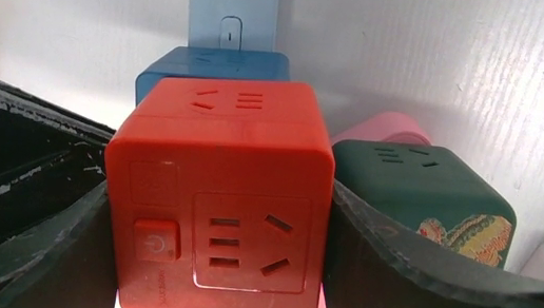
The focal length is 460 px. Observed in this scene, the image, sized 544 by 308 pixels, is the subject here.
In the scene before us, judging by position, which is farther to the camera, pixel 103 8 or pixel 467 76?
pixel 103 8

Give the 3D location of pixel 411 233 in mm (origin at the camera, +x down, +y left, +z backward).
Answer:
(17, -29, -101)

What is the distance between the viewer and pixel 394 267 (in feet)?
0.271

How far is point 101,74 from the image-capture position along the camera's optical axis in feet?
0.950

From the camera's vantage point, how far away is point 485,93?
225mm

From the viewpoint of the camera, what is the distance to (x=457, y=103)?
230mm

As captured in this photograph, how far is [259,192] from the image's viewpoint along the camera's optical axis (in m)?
0.117

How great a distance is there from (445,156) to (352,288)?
94 mm

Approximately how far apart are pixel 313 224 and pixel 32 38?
0.892 ft

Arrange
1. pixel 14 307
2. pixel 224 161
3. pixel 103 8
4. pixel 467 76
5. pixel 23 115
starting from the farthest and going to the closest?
1. pixel 103 8
2. pixel 467 76
3. pixel 23 115
4. pixel 224 161
5. pixel 14 307

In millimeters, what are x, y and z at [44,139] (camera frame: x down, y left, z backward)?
(-5, 76, -144)

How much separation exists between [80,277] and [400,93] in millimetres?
185

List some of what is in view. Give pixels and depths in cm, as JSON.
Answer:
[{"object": "red cube socket", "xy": [220, 203], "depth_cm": 11.8}, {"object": "dark green cube socket", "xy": [422, 203], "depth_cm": 15.4}]

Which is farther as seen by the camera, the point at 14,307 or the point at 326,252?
the point at 326,252

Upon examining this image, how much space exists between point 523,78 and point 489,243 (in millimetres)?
100

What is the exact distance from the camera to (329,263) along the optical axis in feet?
0.419

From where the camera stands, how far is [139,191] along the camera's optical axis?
0.116 m

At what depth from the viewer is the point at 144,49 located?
0.899 feet
